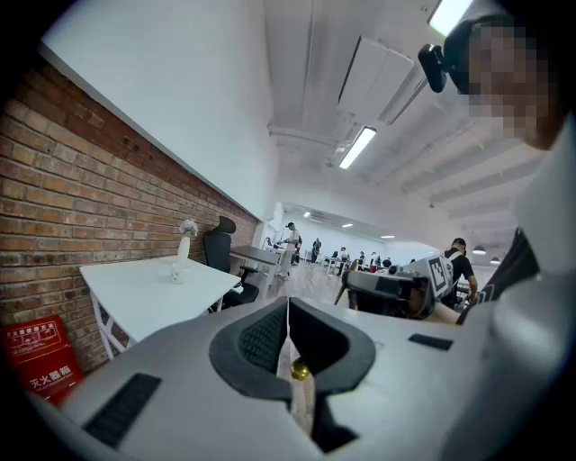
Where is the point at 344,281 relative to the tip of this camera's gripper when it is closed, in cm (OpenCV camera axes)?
(7.3, 2.0, 7.1)

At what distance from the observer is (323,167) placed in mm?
3460

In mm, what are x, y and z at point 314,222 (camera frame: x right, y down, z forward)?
(1081, -320, 5488)

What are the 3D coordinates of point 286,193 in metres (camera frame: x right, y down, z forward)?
(-0.043, -1.073, 3.795)

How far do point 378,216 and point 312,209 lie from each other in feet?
7.067

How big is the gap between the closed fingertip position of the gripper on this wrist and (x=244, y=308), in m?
0.046

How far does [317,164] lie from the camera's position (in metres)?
3.338

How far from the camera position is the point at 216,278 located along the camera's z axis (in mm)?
845

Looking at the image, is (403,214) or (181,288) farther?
(403,214)

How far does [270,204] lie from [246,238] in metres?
1.294

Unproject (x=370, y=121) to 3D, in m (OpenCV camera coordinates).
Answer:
(1.124, -1.502, 1.390)

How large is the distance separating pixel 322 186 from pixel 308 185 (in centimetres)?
42.5

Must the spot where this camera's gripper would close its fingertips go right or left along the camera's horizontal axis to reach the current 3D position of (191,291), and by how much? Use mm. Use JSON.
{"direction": "left", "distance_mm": 510}

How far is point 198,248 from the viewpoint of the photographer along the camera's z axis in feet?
4.268

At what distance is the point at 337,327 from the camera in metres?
0.063

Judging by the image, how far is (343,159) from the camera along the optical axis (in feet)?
8.086

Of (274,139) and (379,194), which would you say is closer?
(274,139)

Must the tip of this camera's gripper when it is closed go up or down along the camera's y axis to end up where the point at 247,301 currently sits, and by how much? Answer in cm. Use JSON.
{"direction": "down", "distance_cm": 68.7}

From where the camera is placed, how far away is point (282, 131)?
78.62 inches

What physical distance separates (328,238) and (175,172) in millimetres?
5343

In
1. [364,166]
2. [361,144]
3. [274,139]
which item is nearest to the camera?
[361,144]

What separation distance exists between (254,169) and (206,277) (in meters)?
1.719

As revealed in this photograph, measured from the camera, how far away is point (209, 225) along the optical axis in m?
1.423

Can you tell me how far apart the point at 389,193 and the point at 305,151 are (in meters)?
3.111

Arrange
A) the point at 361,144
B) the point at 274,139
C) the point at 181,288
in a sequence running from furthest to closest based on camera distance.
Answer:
the point at 274,139 → the point at 361,144 → the point at 181,288

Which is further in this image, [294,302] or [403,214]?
[403,214]

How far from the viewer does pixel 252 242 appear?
3679 millimetres
